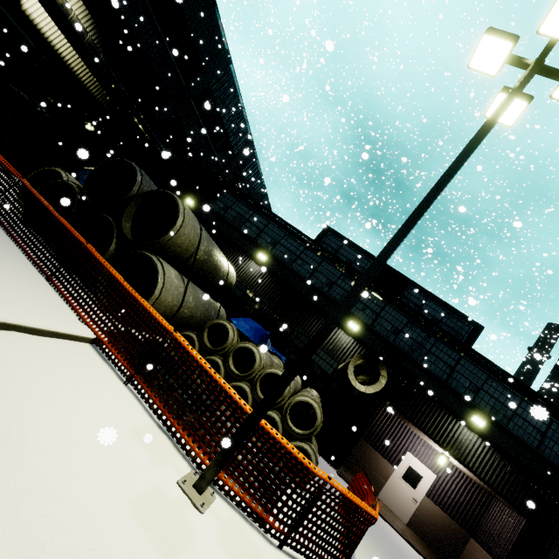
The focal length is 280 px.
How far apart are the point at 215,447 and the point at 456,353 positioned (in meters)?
12.3

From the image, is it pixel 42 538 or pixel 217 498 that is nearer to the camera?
pixel 42 538

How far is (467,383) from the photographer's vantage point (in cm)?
1223

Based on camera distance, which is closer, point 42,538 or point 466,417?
point 42,538

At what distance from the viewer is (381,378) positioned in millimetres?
7844

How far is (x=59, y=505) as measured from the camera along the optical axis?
8.14ft

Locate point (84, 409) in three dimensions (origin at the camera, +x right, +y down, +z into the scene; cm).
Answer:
(-258, 171, 369)

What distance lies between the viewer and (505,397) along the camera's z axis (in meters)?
11.9

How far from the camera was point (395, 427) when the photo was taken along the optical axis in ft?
44.7

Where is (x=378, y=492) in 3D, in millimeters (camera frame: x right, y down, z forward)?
(4558, 9779, 12852)

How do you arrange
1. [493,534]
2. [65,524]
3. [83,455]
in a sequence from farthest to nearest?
[493,534], [83,455], [65,524]

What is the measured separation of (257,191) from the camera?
3244 cm

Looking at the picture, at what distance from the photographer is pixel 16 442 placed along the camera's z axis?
268 cm

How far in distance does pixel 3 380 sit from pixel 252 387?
5.73 m

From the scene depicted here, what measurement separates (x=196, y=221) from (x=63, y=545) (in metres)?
8.13

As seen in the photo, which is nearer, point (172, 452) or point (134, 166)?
point (172, 452)

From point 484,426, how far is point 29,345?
49.4ft

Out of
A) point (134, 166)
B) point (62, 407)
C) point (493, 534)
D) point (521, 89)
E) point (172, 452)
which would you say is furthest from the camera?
point (493, 534)

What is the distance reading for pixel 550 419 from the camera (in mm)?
11422

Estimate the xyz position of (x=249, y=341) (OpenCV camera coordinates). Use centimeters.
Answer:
(-109, 223, 1013)

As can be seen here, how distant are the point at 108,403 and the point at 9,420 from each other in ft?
4.78

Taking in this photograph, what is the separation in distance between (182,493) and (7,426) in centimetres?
220

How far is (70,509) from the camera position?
250 centimetres
